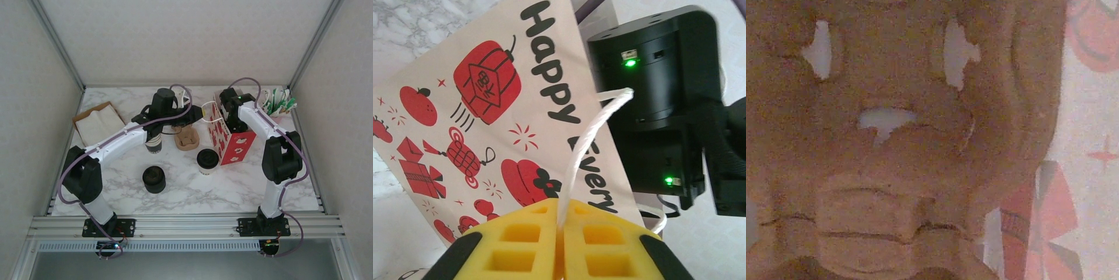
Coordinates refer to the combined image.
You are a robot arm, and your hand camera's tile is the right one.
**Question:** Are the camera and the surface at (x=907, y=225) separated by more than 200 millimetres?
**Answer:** No.

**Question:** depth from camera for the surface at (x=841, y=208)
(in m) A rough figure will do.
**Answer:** 0.13

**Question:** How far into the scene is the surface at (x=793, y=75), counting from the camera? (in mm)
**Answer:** 148

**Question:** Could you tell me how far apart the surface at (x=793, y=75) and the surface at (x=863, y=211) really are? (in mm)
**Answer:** 55

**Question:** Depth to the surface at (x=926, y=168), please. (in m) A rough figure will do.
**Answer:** 0.14

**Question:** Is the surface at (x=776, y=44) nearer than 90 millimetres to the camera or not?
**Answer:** No.

